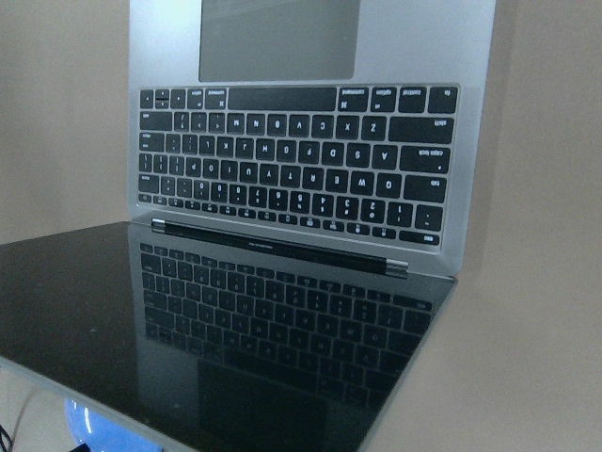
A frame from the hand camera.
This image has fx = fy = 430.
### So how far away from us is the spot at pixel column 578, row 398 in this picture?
about 26.1 cm

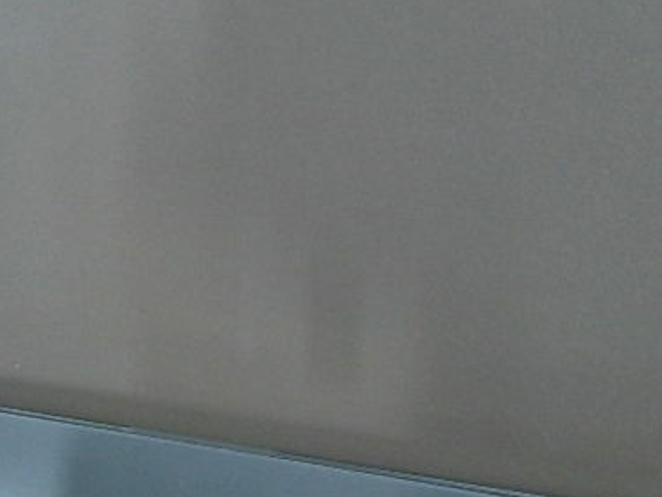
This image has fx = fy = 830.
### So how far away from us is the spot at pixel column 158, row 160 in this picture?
about 27.3 cm

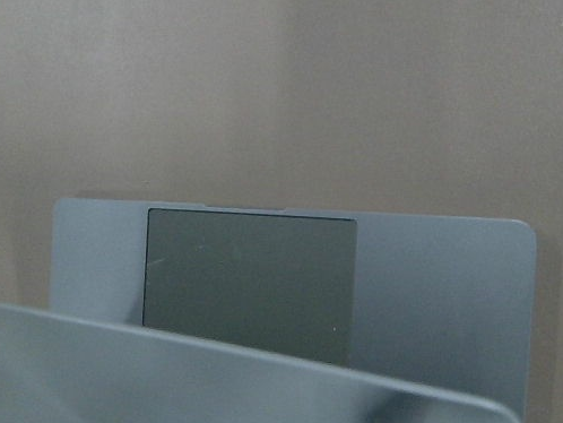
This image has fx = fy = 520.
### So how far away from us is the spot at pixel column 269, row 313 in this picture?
about 28.7 cm

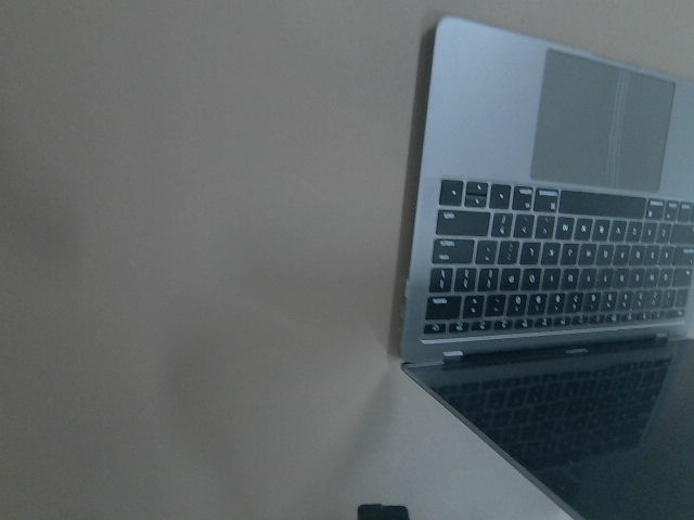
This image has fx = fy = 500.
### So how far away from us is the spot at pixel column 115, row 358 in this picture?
about 25.1 cm

